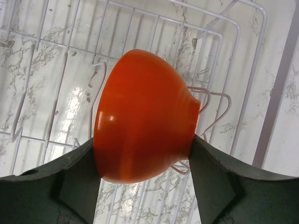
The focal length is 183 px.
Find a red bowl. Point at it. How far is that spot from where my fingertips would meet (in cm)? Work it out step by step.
Where the fingertips would meet: at (146, 138), depth ≈ 14.9 cm
Red bowl: at (140, 116), depth ≈ 10.9 cm
Forward = object depth - fingertip depth = 10.9 - 14.9 = -4.0 cm
Right of the fingertips ≈ -0.3 cm
Down from the fingertips ≈ -1.8 cm
Total distance = sqrt(forward^2 + right^2 + down^2) = sqrt((-4.0)^2 + (-0.3)^2 + (-1.8)^2) = 4.4 cm
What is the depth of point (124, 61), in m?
0.117
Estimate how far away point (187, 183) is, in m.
0.252
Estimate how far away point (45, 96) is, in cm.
23.0
